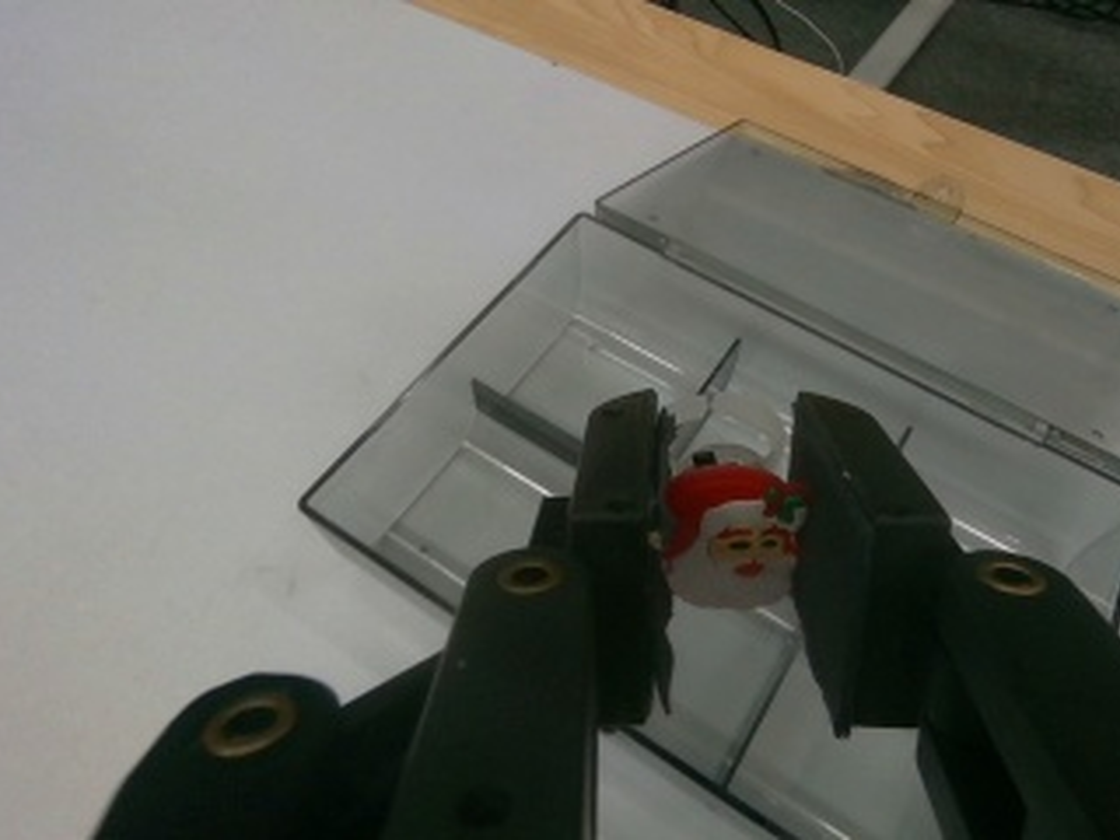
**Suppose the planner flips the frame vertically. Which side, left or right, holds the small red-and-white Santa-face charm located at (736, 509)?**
right

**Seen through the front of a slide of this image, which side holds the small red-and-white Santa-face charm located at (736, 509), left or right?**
right

